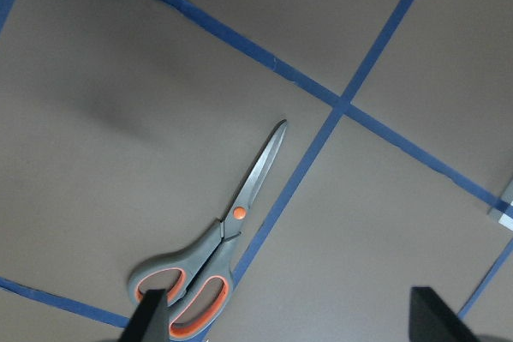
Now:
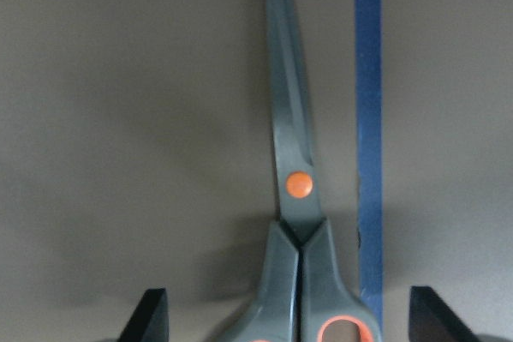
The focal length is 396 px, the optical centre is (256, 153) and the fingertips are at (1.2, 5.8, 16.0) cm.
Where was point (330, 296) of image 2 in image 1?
[221, 265]
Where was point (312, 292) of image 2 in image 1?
[215, 260]
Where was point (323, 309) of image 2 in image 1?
[215, 269]
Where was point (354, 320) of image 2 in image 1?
[225, 281]
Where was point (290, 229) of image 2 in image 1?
[223, 229]
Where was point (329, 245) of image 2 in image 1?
[235, 245]
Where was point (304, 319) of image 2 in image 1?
[205, 269]
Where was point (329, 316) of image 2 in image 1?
[216, 274]
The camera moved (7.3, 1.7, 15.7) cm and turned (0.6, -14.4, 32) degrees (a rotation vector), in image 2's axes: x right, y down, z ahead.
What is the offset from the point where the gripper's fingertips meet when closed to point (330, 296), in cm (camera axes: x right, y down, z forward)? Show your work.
Match in image 1: (221, 265)
Lens distortion: small
With the camera's turn undone = (221, 265) rotated by (-0.6, 14.4, -32) degrees = (385, 246)
Parallax in x = 385 - 330 = 55 px
Pixels from centre = 385 - 256 = 129 px
Depth = (focal length * move right - pixels from centre * move ahead) / parallax = (396 * 7.3 - 129 * 15.7) / 55 = (2890.8 - 2025.3) / 55 = 865.5 / 55 = 15.7 cm
Right of the camera = (x - centre x) * depth / focal length = (330 - 256) * 15.7 / 396 = 2.9 cm
Down from the camera = (y - centre y) * depth / focal length = (296 - 153) * 15.7 / 396 = 5.7 cm
From the fingertips = (right, down, depth) - fingertips = (2.9, 5.7, 15.7) - (1.2, 5.8, 16.0) = (1.7, -0.1, -0.3) cm
If I closed now, would that point be between the fingertips? yes
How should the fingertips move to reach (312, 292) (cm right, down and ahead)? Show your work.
Match in image 1: (215, 260)
Lens distortion: small
With the camera's turn undone = (215, 260) rotated by (-0.6, 14.4, -32) degrees = (376, 245)
Parallax in x = 376 - 312 = 64 px
Pixels from centre = 376 - 256 = 120 px
Depth = (focal length * move right - pixels from centre * move ahead) / parallax = (396 * 7.3 - 120 * 15.7) / 64 = (2890.8 - 1884) / 64 = 1006.8 / 64 = 15.7 cm
Right of the camera = (x - centre x) * depth / focal length = (312 - 256) * 15.7 / 396 = 2.2 cm
Down from the camera = (y - centre y) * depth / focal length = (292 - 153) * 15.7 / 396 = 5.5 cm
From the fingertips = (right, down, depth) - fingertips = (2.2, 5.5, 15.7) - (1.2, 5.8, 16.0) = (1.0, -0.3, -0.3) cm
If I closed now, would that point be between the fingertips? yes
